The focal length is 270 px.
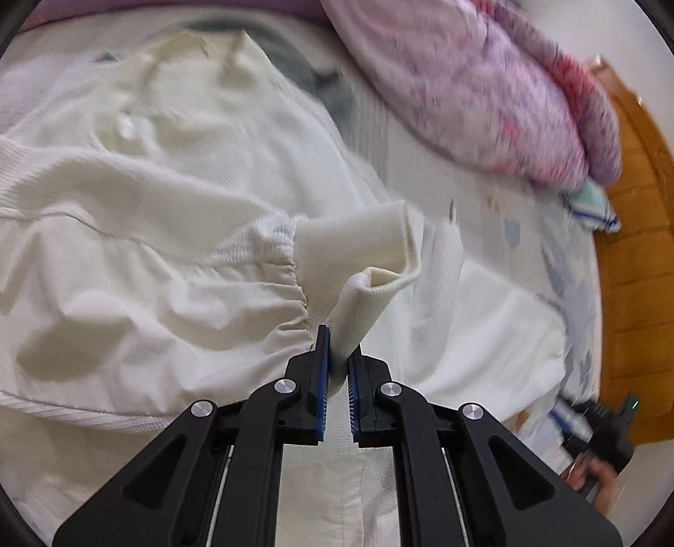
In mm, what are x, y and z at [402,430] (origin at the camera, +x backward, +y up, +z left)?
(-61, -42, -17)

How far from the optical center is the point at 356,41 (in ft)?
0.692

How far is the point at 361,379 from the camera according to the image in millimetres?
83

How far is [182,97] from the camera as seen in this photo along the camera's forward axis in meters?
0.138

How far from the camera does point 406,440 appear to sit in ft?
0.182

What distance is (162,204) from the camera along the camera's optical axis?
122 mm

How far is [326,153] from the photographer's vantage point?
184mm

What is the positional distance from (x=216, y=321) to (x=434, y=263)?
0.192 m

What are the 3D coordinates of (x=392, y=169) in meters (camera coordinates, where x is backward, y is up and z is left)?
(-0.239, 0.100, -0.053)

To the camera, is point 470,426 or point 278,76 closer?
point 470,426

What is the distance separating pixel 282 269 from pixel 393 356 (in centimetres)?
10.4

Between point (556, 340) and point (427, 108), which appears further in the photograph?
point (556, 340)

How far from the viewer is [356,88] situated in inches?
9.16

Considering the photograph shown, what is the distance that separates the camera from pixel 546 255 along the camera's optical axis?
39.9cm

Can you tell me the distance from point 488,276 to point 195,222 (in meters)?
0.308

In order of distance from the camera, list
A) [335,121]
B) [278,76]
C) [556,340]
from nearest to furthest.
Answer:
1. [278,76]
2. [335,121]
3. [556,340]

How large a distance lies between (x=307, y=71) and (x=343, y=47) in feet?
0.298

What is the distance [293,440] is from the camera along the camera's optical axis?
64 mm

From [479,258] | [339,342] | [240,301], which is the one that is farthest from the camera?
[479,258]

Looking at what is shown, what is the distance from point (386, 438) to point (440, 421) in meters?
0.018

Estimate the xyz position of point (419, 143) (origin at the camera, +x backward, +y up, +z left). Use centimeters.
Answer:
(-26.5, 14.6, -9.2)

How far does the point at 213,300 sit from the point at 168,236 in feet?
0.145

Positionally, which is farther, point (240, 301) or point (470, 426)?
point (240, 301)
